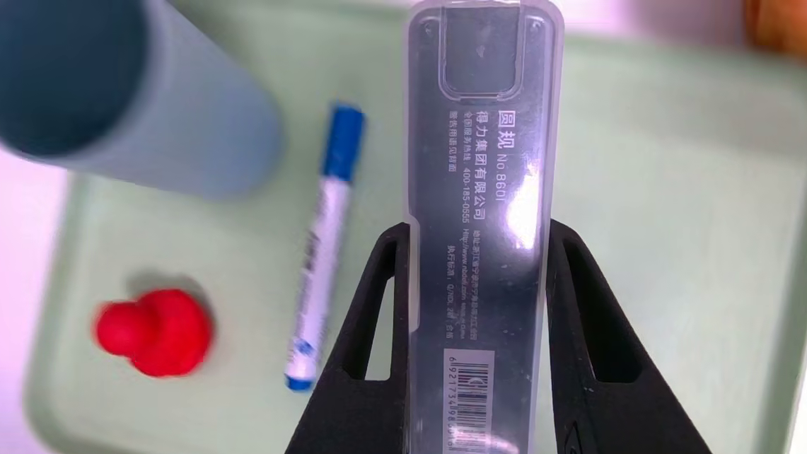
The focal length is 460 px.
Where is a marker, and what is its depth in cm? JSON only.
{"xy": [327, 232], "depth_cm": 22.7}
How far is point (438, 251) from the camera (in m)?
0.130
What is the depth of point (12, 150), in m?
0.139
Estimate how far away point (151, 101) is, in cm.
14.1
